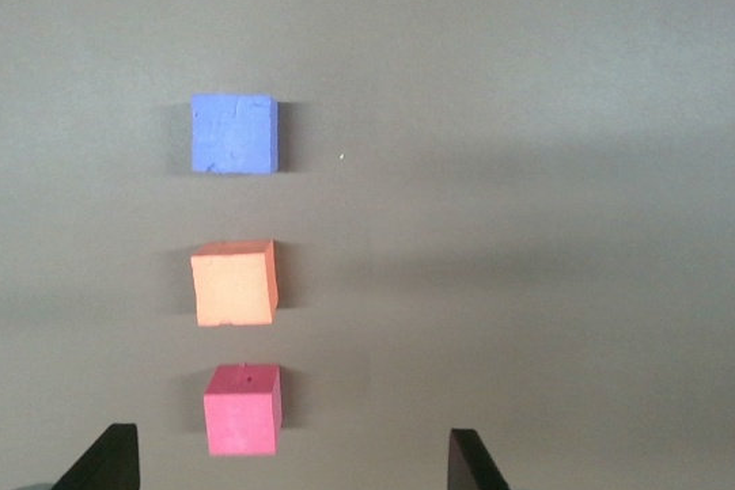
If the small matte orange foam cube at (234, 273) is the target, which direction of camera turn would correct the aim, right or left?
left
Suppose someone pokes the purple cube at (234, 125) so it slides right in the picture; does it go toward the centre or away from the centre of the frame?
toward the centre
